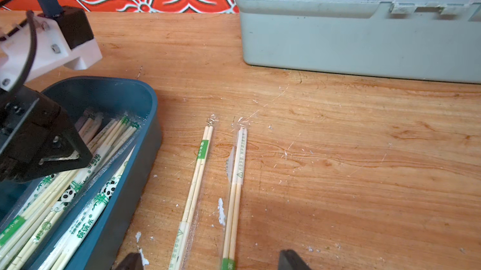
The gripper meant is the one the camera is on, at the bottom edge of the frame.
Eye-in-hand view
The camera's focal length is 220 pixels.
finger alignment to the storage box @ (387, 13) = right 19.7 cm, up 9.8 cm
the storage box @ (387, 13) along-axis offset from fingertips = 21.6 cm
